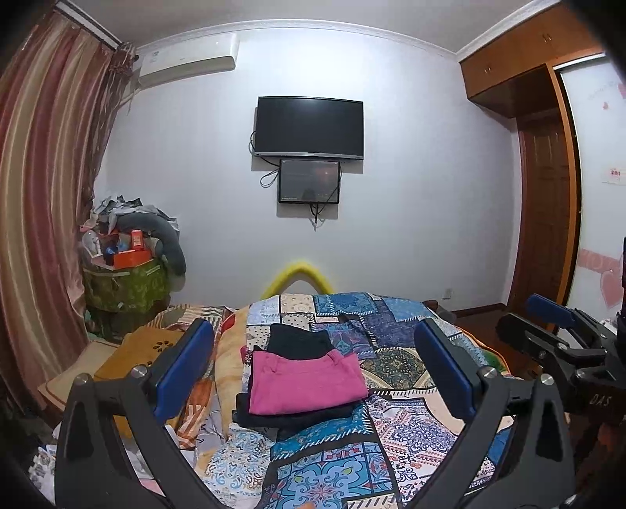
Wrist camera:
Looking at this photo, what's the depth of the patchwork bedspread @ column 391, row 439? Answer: I'd say 29.4 centimeters.
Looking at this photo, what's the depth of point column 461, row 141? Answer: I'd say 159.3 centimeters.
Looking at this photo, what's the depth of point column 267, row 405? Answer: I'd say 41.3 centimeters.
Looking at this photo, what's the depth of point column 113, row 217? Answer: I'd say 121.8 centimeters.
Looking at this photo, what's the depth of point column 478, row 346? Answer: I'd say 59.7 centimeters.
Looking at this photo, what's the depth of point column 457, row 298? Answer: I'd say 188.9 centimeters.
